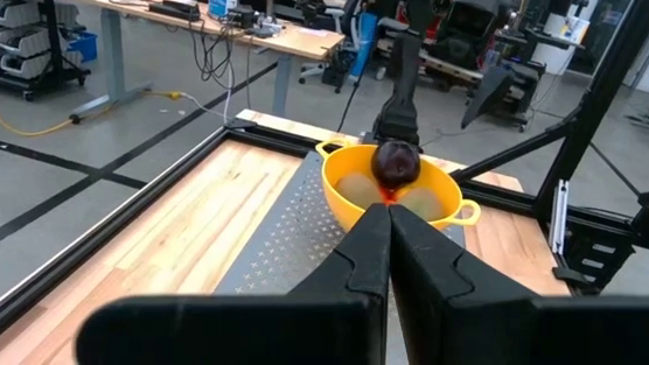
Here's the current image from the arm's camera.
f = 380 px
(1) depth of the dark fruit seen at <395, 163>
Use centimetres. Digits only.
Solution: 42.0
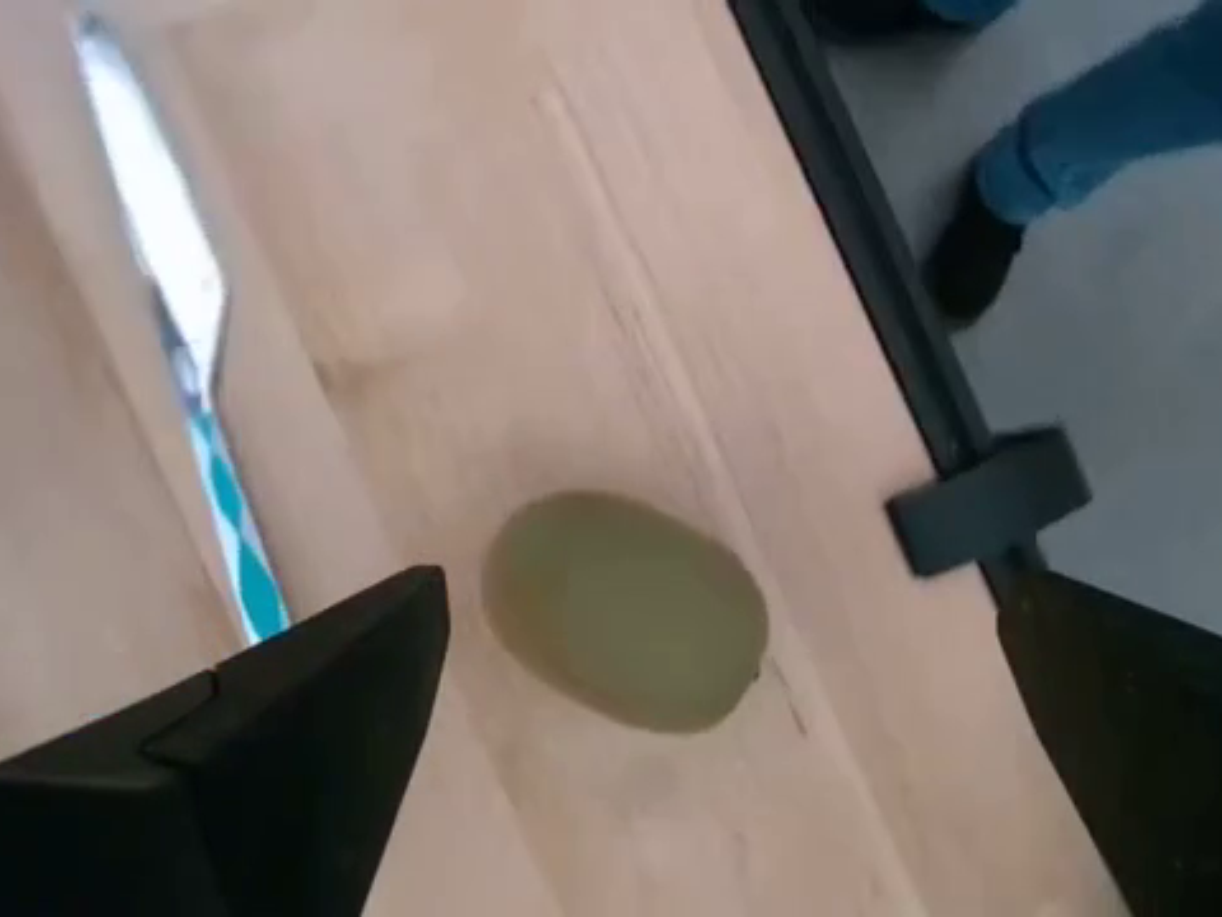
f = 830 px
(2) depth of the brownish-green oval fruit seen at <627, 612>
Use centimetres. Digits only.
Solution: 18.0
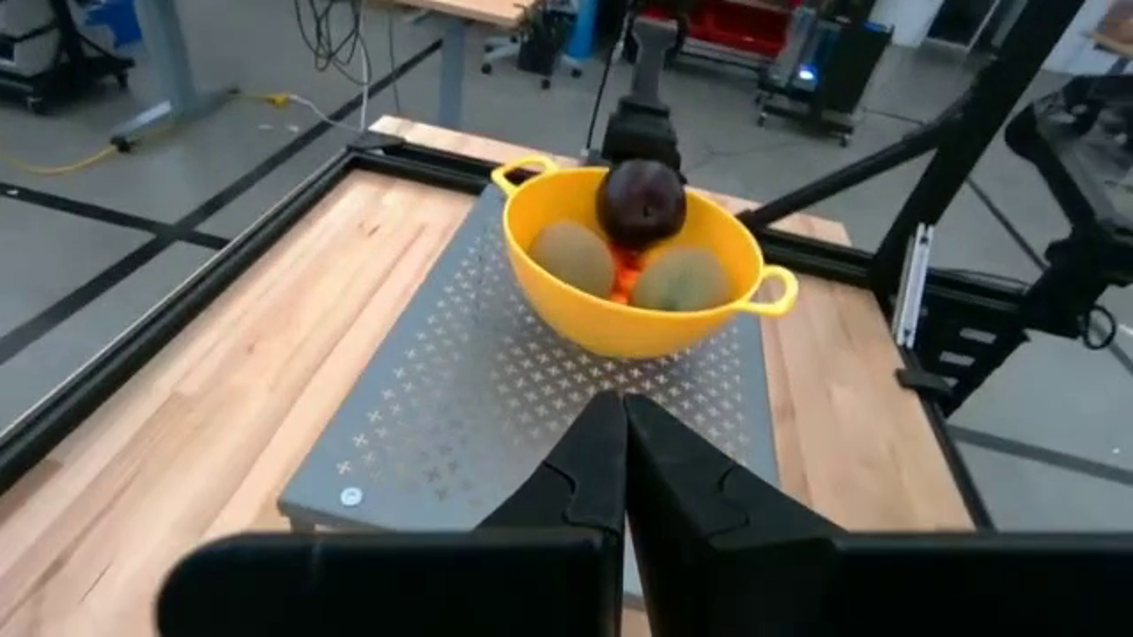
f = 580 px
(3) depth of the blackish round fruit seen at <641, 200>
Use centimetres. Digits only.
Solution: 34.9
